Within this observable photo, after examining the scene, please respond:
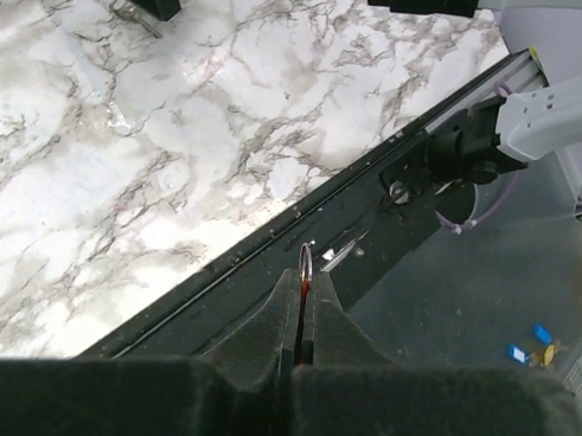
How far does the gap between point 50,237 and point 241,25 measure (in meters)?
0.292

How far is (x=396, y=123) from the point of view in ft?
2.006

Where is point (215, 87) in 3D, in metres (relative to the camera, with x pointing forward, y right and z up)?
(0.498, -0.079, 0.138)

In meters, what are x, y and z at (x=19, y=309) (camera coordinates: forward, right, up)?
(0.408, -0.229, -0.078)

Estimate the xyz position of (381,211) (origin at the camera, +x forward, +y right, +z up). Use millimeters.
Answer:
(589, 116, 8)

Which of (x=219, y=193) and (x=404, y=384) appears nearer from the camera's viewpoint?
(x=404, y=384)

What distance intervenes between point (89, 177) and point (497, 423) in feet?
1.499

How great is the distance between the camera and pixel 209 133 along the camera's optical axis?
49.2 cm

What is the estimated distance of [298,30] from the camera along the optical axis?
1.800 ft

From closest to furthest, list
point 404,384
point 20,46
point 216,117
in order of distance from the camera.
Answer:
1. point 404,384
2. point 20,46
3. point 216,117

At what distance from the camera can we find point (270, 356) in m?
0.081

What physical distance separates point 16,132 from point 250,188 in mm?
219

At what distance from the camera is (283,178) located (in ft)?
1.740

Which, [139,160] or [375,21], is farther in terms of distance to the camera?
[375,21]

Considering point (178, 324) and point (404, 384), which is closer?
point (404, 384)

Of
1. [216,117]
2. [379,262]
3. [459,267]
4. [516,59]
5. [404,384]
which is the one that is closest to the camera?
[404,384]

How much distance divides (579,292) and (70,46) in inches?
33.36

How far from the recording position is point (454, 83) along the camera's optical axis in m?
0.667

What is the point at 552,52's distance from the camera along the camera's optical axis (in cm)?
72.8

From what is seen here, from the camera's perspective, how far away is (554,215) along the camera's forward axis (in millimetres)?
764

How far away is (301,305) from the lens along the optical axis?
11.2 cm

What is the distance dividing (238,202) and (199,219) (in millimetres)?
47

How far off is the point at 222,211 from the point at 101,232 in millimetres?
118
